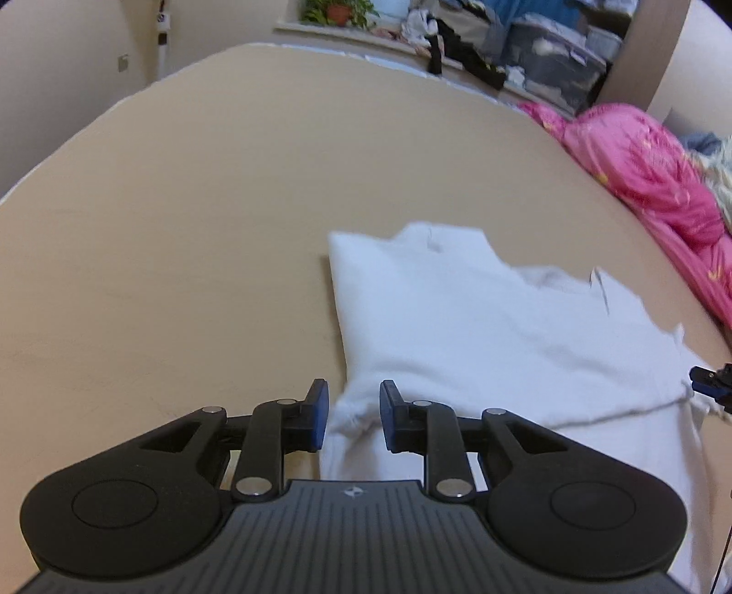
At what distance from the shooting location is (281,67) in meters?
0.75

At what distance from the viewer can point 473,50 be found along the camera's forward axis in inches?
56.97

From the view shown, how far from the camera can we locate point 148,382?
192 mm

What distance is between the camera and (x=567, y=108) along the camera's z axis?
1.55m

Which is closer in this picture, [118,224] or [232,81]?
[118,224]

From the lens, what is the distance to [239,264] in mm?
276

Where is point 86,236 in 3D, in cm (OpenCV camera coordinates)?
(-26.9, -6.8, 25.1)

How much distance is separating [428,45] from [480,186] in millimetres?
1499

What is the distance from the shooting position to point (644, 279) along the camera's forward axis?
50.6 cm

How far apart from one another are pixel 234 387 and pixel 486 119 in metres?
0.99

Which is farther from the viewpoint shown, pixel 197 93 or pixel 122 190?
pixel 197 93

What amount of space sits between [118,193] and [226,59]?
76.9 cm

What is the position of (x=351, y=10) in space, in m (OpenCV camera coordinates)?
(-0.057, -1.763, 1.486)

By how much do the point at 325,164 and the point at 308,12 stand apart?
1859 millimetres

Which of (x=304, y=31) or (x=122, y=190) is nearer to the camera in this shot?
(x=122, y=190)

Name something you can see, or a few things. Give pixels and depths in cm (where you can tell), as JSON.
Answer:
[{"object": "pink quilt", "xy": [641, 173], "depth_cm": 73.3}, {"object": "white garment", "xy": [481, 329]}, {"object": "potted plant", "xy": [338, 11], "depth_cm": 146.9}]

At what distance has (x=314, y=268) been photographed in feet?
0.96

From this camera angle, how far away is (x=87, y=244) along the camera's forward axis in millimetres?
245
